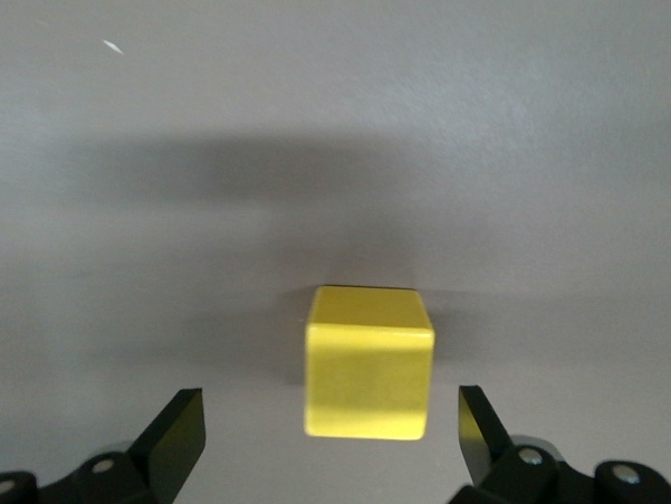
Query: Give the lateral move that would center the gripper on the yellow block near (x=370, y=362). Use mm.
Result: right 15
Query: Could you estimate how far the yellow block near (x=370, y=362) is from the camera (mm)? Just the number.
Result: 169
